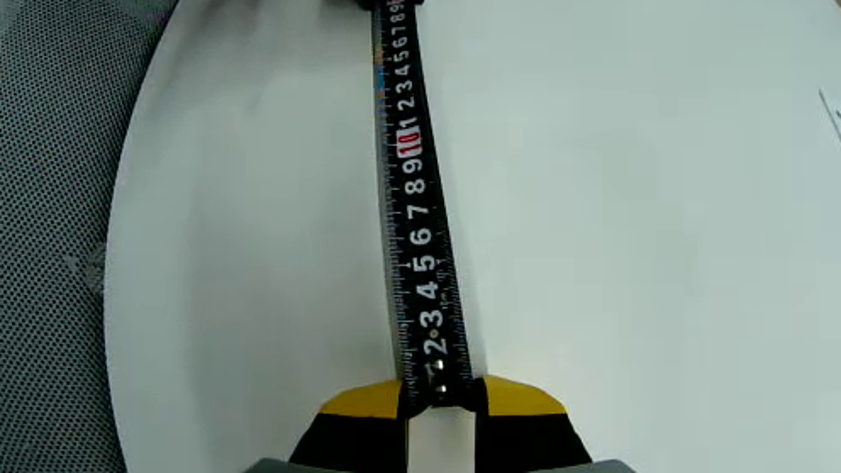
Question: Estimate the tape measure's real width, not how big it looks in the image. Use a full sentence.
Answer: A grasp on the tape measure requires a jaw opening of about 2.2 cm.

